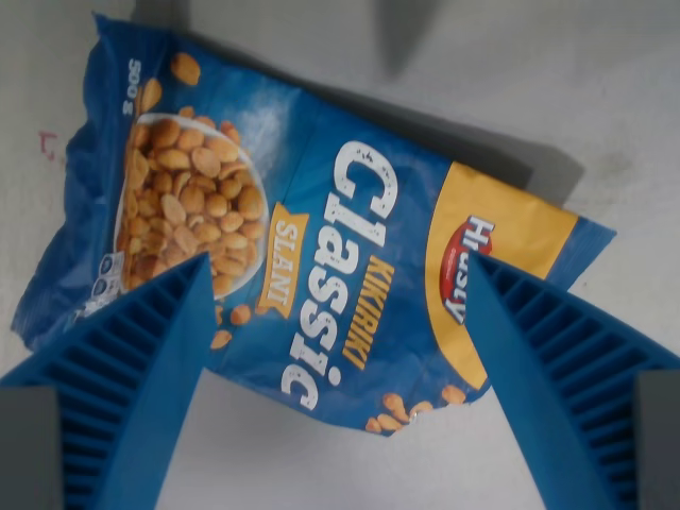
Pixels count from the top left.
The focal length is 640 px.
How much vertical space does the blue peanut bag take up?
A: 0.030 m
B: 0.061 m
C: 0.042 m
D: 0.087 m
C
